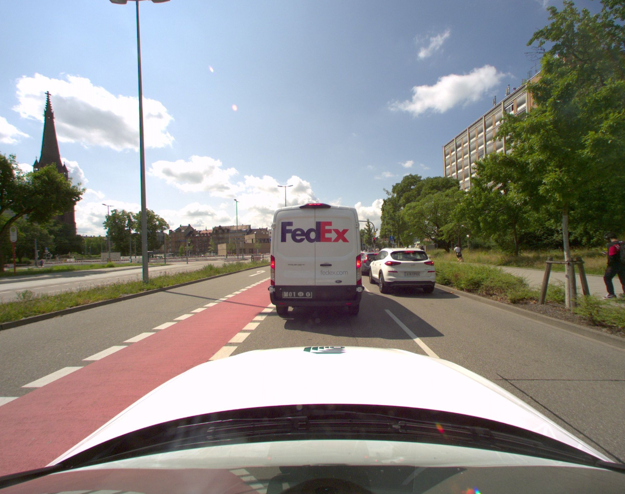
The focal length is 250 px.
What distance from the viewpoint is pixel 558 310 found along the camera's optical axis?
539 centimetres

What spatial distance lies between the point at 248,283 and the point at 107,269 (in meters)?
20.6

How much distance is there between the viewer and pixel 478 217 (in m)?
16.5

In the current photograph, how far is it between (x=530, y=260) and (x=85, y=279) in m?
29.6

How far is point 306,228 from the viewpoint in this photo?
5.37 metres

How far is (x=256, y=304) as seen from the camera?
7318 mm

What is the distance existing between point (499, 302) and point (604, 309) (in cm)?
216

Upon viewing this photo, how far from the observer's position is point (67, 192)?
81.5 ft

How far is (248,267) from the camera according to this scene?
21773mm

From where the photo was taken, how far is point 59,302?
6.75 meters

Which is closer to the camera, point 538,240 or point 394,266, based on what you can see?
point 394,266

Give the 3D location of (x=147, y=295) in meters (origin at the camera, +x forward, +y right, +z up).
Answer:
(9.35, -5.96, -1.73)

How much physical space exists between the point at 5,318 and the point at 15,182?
26.5 metres

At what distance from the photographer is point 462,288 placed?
882 cm

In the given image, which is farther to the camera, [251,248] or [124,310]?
[251,248]

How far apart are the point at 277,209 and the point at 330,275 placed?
6.00 ft

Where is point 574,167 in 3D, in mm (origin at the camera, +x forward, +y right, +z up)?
(5094, 5476, 1629)

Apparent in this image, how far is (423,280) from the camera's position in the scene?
27.3 ft

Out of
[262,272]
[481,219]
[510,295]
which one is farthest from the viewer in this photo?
[262,272]

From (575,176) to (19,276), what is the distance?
30.8m

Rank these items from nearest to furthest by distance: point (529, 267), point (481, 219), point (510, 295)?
point (510, 295) < point (529, 267) < point (481, 219)

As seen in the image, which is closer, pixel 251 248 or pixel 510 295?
pixel 510 295

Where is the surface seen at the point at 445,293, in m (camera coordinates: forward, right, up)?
(8.87, 4.79, -1.63)
